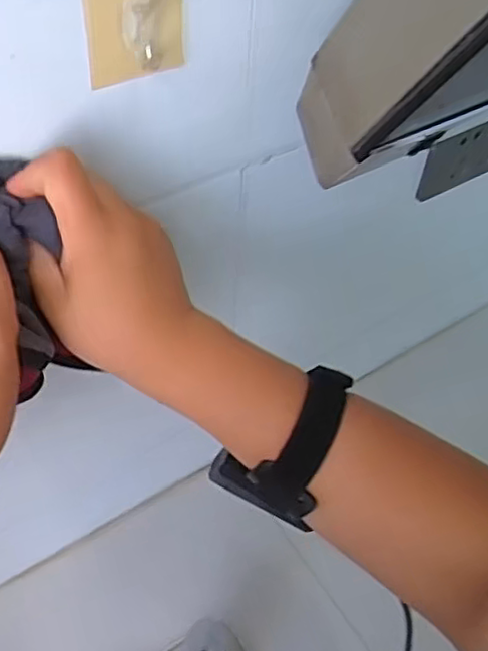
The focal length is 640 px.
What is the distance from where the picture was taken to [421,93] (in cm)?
24.9

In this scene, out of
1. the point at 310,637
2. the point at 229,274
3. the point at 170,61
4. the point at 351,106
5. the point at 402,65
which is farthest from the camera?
the point at 310,637

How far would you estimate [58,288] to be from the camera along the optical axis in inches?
12.81

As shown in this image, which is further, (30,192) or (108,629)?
(108,629)

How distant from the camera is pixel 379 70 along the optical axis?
0.289 meters

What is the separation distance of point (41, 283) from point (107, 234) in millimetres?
46

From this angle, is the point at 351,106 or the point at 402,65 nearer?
the point at 402,65

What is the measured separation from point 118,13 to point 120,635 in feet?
1.868

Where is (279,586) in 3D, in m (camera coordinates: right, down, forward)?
(0.034, 0.262, 0.652)

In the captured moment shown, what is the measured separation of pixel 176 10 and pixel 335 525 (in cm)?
27.6

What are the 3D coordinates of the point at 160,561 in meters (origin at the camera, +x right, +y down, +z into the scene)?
(-0.088, 0.245, 0.670)

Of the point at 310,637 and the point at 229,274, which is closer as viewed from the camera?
the point at 229,274

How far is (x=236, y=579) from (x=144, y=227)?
45.4cm

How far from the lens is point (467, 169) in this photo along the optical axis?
1.979ft

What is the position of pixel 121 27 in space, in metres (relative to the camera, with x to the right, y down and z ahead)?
(-0.061, -0.148, 0.312)

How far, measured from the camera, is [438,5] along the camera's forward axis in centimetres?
25.8

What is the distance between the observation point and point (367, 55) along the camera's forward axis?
294mm

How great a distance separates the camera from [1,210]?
31.3cm

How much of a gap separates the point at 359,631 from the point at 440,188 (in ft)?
1.387

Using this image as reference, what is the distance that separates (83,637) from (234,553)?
168mm

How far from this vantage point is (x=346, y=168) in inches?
12.14

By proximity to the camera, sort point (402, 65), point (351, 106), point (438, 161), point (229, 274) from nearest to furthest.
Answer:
point (402, 65), point (351, 106), point (229, 274), point (438, 161)

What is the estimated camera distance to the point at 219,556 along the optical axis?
67.1 centimetres
